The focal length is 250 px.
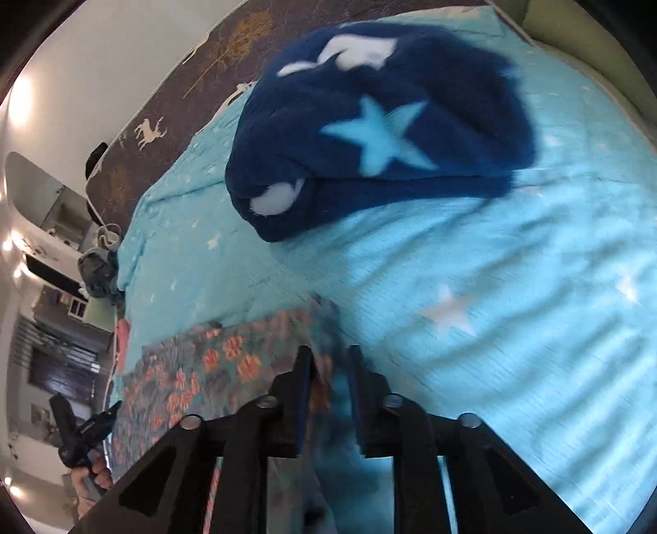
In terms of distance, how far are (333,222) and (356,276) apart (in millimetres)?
46

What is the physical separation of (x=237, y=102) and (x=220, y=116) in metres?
0.07

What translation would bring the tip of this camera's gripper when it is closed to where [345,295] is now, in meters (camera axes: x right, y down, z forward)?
(0.007, -0.033, 0.009)

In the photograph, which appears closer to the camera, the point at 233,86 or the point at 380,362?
the point at 380,362

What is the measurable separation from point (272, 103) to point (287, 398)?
15.1 centimetres

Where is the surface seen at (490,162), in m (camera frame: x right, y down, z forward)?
(0.078, -0.061, 0.094)

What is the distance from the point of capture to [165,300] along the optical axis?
0.30 meters

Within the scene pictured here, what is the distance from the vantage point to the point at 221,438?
0.07m

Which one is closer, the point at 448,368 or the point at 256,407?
the point at 256,407

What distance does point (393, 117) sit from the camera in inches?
3.80

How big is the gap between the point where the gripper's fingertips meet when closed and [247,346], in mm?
60

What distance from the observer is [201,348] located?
184mm

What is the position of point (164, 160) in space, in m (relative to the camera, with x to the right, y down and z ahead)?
(-0.655, -0.506, 0.752)

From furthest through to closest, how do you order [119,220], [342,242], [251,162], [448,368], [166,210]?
[119,220] → [166,210] → [342,242] → [251,162] → [448,368]

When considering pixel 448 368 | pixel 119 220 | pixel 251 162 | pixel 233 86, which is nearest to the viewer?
pixel 448 368

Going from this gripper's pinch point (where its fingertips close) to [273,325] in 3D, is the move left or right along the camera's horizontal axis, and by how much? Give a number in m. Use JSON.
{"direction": "left", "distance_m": 0.036}

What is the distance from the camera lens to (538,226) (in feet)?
0.36

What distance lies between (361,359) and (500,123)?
0.404 ft

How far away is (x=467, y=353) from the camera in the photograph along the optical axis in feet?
0.32

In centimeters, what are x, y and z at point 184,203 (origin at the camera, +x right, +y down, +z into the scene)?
(-41.9, -24.4, 61.3)

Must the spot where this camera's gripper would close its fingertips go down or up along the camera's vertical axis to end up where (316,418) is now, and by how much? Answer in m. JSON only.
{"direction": "down", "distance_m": 0.026}

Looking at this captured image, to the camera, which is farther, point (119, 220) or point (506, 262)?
point (119, 220)

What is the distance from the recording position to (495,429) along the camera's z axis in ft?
0.26

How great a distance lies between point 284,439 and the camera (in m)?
0.07

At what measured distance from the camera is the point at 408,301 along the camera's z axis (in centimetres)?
12.1

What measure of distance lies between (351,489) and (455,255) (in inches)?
4.98

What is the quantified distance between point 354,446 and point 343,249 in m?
0.11
